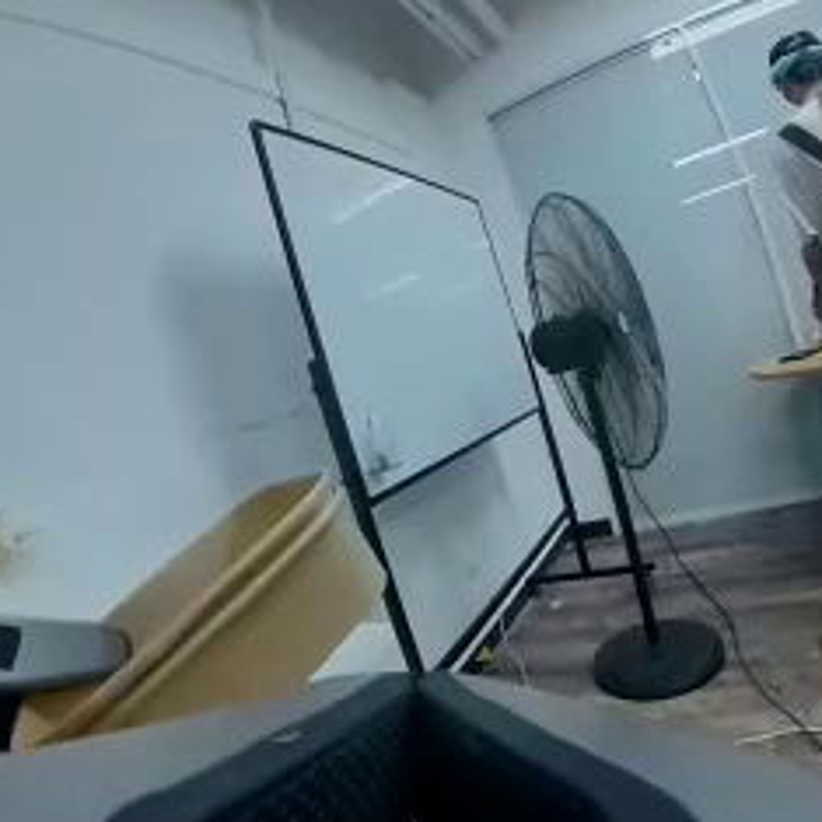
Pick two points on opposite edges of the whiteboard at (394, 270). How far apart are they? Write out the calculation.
Physical size ≈ 89.4 cm
Edges: (358, 157), (454, 453)
Size in pixels = √((454 − 358)² + (453 − 157)²) = 311 px
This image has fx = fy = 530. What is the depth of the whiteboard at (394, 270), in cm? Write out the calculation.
Depth = focal length × physical size / size in pixels = 530 × 89.4 / 311 = 152.4 cm
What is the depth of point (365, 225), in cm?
138.9
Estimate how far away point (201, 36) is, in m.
1.435
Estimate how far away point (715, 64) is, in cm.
213.5
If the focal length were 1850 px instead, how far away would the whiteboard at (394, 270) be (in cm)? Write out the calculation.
Depth = focal length × physical size / size in pixels = 1850 × 89.4 / 311 = 531.8 cm
